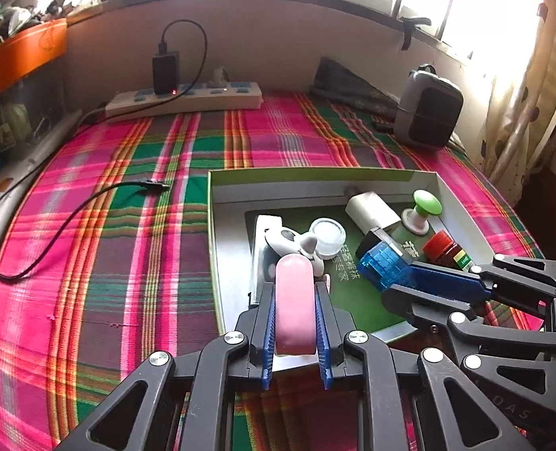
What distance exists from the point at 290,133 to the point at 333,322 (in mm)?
275

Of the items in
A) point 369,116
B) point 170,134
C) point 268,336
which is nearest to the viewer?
point 268,336

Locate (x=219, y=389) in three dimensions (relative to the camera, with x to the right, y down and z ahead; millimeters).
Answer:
(-17, 45, 55)

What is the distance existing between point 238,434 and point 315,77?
0.535 meters

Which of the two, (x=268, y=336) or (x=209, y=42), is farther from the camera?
(x=209, y=42)

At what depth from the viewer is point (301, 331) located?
96mm

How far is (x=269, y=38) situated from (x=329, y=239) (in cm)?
39.9

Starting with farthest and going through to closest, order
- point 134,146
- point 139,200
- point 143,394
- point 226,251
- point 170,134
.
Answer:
point 170,134, point 134,146, point 139,200, point 226,251, point 143,394

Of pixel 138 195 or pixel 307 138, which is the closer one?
pixel 138 195

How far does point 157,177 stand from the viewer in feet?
0.728

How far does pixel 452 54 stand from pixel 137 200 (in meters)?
0.713

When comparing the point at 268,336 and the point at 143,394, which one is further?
the point at 268,336

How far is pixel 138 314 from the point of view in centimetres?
13.6

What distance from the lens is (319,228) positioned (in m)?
0.177

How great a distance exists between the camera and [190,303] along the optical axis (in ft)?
0.483

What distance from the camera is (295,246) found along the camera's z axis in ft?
0.478

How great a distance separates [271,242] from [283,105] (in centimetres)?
32.0

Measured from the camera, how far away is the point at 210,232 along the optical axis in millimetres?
143

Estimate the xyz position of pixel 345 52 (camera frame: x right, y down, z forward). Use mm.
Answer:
(128, -345, 387)

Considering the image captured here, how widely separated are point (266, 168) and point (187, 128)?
0.177m

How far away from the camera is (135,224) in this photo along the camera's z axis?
7.15 inches

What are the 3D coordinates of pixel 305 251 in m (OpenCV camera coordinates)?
(0.017, 0.016, 0.149)

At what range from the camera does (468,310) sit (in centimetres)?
8.7
